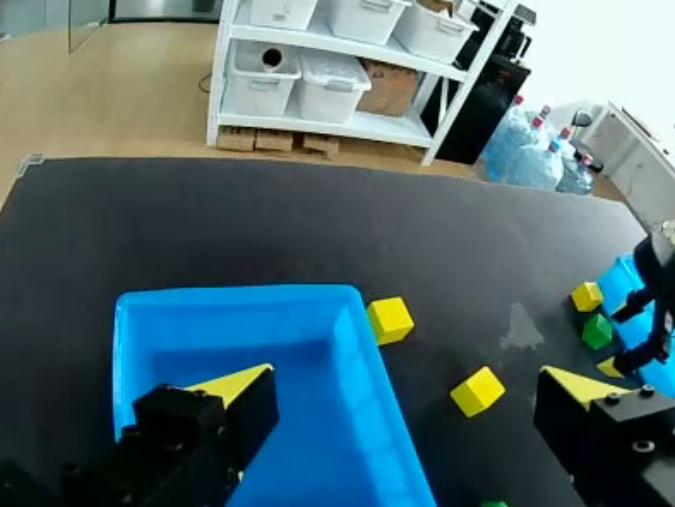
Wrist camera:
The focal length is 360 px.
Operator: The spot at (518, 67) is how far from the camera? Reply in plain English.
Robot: The spot at (518, 67) appears at a camera distance of 1.447 metres.
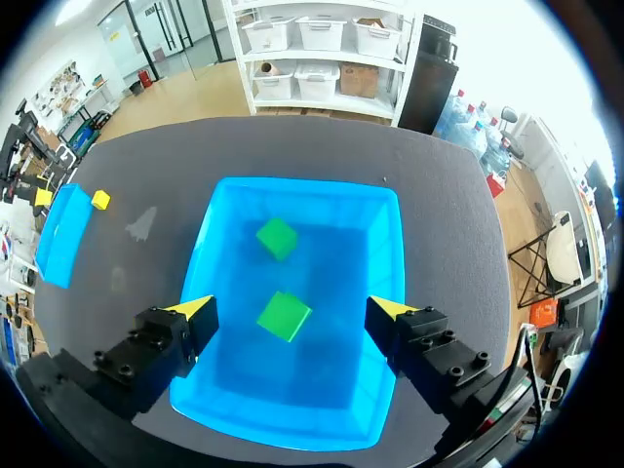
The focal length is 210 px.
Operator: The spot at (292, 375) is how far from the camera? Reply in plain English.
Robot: The spot at (292, 375) appears at a camera distance of 0.165 metres.
